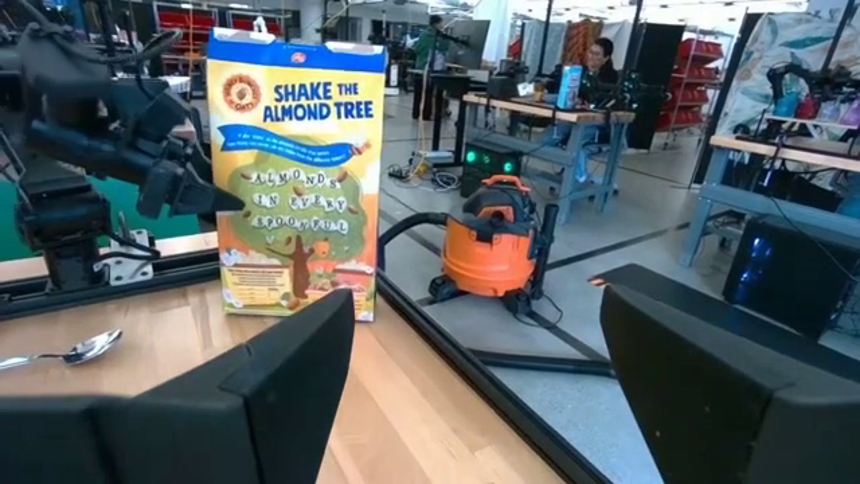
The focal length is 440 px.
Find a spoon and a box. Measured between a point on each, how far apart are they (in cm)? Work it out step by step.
Spoon: at (90, 348), depth ≈ 47.5 cm
Box: at (297, 93), depth ≈ 47.3 cm
Gap across the image ≈ 35.8 cm
Depth gap = 47.5 - 47.3 = 0.2 cm
Distance = √(gap across the image² + depth gap²) = √(35.8² + 0.2²) = 35.8 cm
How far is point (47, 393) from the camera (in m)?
0.43
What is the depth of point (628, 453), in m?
1.42
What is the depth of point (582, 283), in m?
2.54
